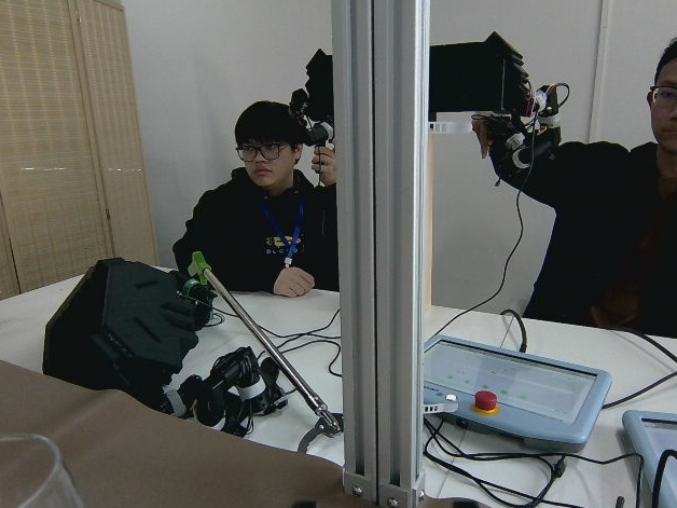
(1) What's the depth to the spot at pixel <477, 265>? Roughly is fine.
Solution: 237 centimetres
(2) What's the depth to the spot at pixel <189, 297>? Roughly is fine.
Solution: 102 centimetres
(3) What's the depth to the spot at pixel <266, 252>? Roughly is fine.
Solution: 148 centimetres
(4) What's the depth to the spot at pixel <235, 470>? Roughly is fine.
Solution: 47 centimetres
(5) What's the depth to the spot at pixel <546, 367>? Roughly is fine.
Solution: 79 centimetres
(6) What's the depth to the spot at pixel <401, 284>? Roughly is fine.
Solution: 37 centimetres
